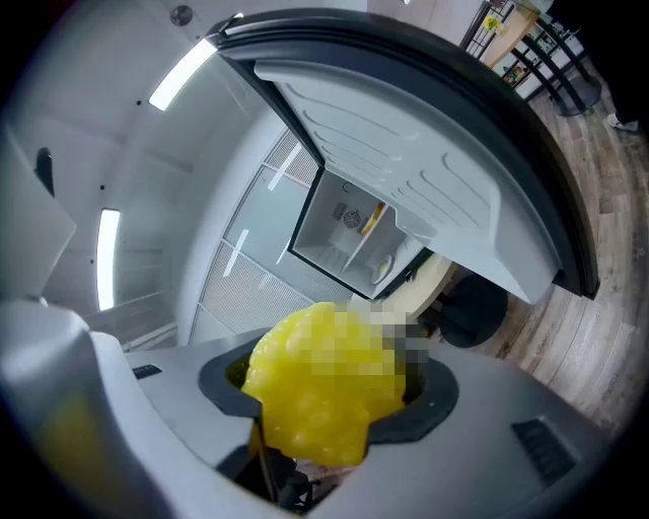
<question>Give me the range from the camera to the surface at x=441, y=249. Tell me briefly.</question>
<answer>I'd say 30.7 centimeters.</answer>
<question>Distance of the surface at x=377, y=257 from camera < 30 centimeters?</question>
<answer>nope</answer>
<question>From the viewpoint of this shot, is the surface at x=215, y=278 under 400 centimeters away?</question>
<answer>yep</answer>
<question>which one closer to camera, the surface at x=321, y=266 or the surface at x=256, y=293? Tell me briefly.</question>
<answer>The surface at x=321, y=266 sits closer.</answer>
<question>the depth at the surface at x=417, y=212? Tell me briefly.</question>
<answer>Depth: 33.4 centimeters.</answer>
<question>From this vantage point, how far off is the surface at x=209, y=269? Tell me briefly.</question>
<answer>182.3 centimeters or so.</answer>
<question>Distance, the surface at x=256, y=293 to the surface at x=377, y=257? Tell me briefly.</question>
<answer>157.3 centimeters</answer>
<question>Kindly provide the distance between the surface at x=321, y=266 and the surface at x=417, y=212. Tell me briefly.</question>
<answer>It's about 41.7 centimeters.</answer>
